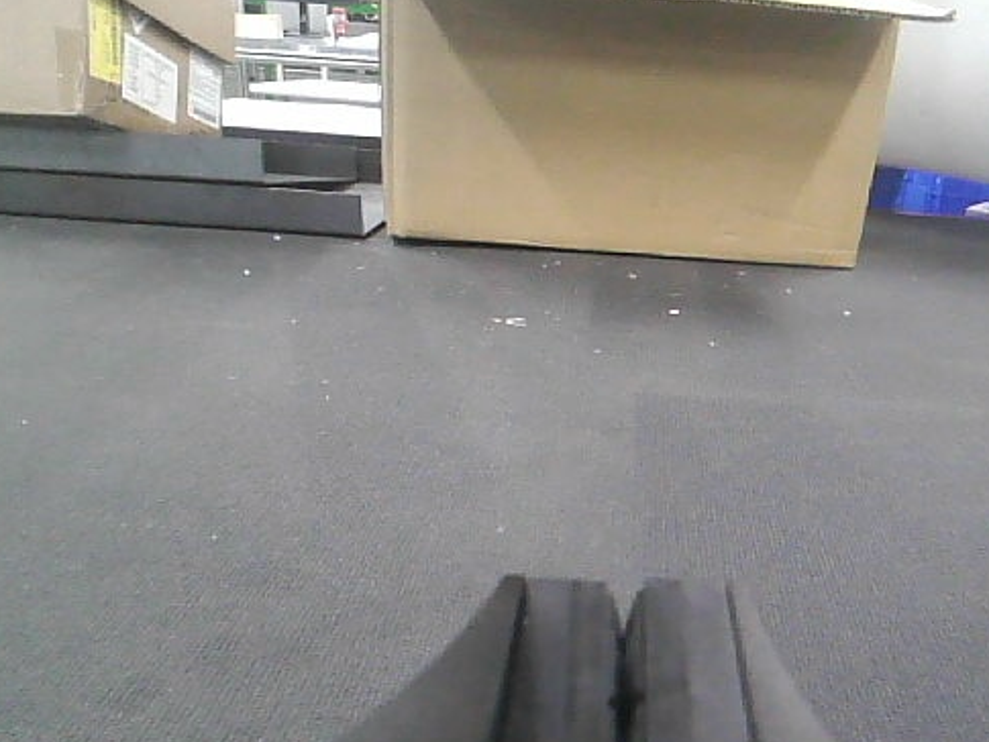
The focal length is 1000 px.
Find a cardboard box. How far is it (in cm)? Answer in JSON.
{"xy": [669, 121], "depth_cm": 89.1}
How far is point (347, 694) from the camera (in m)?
0.325
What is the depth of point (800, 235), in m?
0.940
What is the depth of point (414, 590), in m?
0.385
